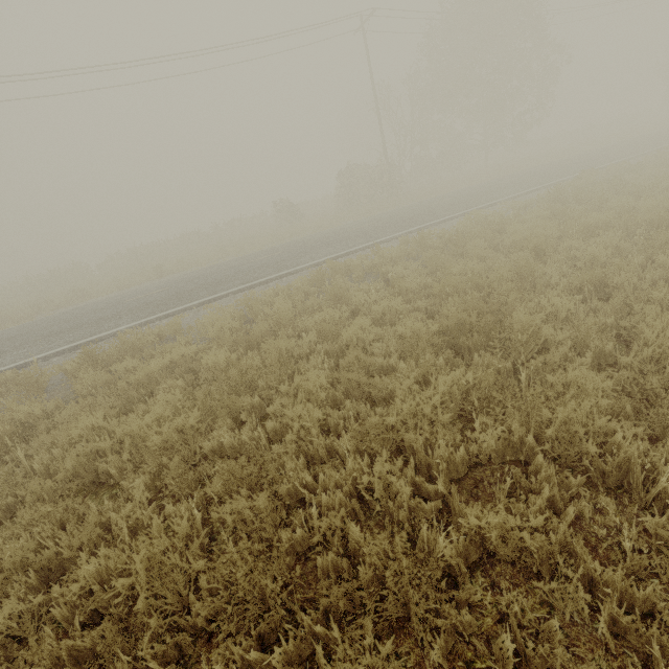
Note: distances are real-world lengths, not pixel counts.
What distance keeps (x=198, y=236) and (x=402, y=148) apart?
60.3 ft

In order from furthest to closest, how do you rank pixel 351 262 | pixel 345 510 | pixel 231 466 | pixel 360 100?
pixel 360 100 → pixel 351 262 → pixel 231 466 → pixel 345 510

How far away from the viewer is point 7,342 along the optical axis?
36.7 ft

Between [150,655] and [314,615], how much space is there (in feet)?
3.62

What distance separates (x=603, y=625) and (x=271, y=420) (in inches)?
143

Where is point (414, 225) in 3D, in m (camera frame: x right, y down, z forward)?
(3.34, -4.56, 13.97)

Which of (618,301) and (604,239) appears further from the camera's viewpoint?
(604,239)

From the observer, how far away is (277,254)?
1468cm

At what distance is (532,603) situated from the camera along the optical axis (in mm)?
2225

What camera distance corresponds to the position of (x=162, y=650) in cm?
229

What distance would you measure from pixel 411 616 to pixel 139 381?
18.1 ft

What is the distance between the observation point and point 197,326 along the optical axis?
8.75 meters

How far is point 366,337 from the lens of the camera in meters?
5.43

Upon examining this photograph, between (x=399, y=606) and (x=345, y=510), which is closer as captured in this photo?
(x=399, y=606)

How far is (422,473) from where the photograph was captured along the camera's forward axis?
3.22 meters

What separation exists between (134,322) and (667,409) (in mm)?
11587

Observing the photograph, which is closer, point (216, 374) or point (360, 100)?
point (216, 374)

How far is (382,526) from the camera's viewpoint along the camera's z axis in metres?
2.96

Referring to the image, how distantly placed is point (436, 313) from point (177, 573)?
216 inches

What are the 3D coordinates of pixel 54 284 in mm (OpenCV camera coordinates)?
(-21107, -3748, 25250)

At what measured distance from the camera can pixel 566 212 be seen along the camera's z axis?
930 cm

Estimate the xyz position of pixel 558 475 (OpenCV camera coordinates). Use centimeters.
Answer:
(201, 126, 301)

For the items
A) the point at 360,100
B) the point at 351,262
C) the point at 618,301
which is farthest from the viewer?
the point at 360,100
